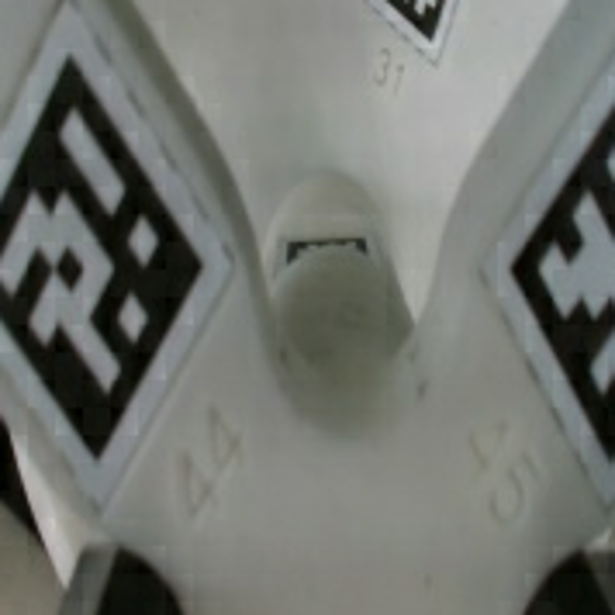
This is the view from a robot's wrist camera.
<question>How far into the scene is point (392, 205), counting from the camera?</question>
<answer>Around 16.6 centimetres.</answer>
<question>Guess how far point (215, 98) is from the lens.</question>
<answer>Around 15.9 centimetres.</answer>
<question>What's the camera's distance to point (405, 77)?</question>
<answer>Around 15.9 centimetres.</answer>
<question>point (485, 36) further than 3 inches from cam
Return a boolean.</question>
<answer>True</answer>
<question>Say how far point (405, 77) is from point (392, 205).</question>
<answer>Around 2.2 centimetres.</answer>
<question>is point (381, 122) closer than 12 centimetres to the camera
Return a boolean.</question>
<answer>False</answer>
